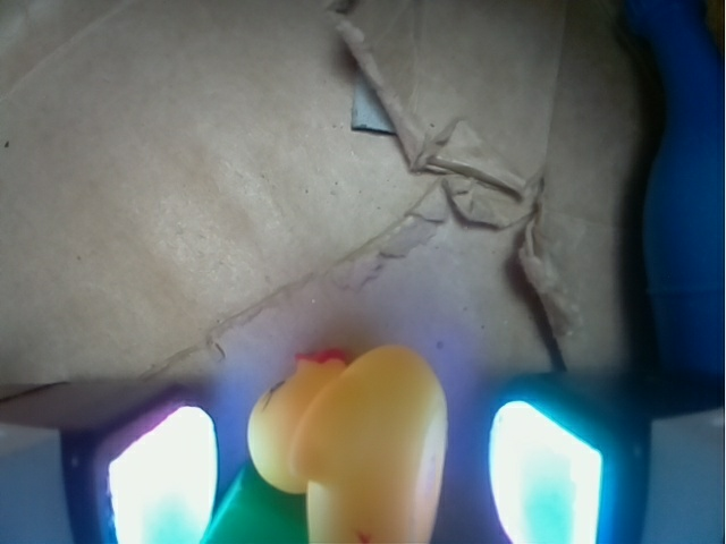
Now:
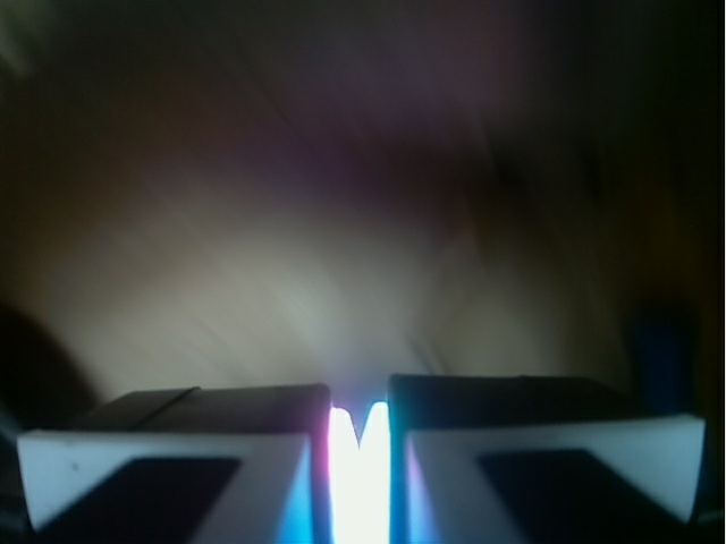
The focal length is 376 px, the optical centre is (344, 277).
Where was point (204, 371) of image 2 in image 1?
[17, 166]
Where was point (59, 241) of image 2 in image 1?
out of view
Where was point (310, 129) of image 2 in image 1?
out of view
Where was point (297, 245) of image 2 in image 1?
out of view
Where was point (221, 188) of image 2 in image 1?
out of view
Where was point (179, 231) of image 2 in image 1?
out of view
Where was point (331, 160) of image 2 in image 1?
out of view
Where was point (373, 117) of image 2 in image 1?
out of view
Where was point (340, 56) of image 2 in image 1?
out of view
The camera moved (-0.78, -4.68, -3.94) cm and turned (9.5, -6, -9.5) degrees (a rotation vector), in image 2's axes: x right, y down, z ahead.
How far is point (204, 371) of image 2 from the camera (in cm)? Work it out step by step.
Match in image 1: (17, 166)
Lens distortion: too large to triangulate
Depth by eye ~ 11.2 cm
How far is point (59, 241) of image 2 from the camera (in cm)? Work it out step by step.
Match in image 1: out of view, so can't triangulate
Depth by eye ~ 10.9 cm
